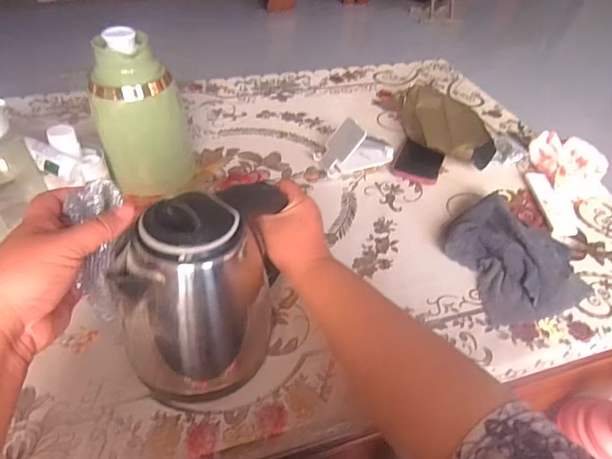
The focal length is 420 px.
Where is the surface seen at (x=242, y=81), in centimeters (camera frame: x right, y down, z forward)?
(-14.4, -34.0, 95.8)

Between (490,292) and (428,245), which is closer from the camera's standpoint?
(490,292)

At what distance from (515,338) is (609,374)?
35.8cm

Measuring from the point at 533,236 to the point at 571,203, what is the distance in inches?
7.03

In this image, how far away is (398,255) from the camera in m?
0.602

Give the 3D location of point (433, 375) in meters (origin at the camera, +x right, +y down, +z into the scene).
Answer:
(0.098, 0.113, 0.322)

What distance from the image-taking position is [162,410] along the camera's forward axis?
43.2 cm

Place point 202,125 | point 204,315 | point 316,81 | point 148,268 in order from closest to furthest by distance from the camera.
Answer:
1. point 148,268
2. point 204,315
3. point 202,125
4. point 316,81

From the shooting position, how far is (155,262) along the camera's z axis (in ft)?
1.143

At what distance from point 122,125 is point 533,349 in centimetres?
62.2

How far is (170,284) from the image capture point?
36.6 centimetres

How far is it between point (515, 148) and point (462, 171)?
0.388 feet

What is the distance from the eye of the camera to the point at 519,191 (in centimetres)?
71.5

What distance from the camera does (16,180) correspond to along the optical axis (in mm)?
501

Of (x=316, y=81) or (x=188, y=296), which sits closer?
(x=188, y=296)

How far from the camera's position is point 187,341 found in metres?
0.407

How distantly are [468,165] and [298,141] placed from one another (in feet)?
1.022

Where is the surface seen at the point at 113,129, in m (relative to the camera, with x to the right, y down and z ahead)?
(-0.277, -0.144, 0.602)

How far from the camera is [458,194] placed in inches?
27.45

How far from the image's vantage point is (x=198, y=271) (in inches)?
14.58

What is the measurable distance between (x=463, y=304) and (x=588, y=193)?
0.354 metres

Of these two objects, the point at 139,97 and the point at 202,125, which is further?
the point at 202,125

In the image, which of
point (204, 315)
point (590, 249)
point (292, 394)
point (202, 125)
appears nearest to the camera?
point (204, 315)
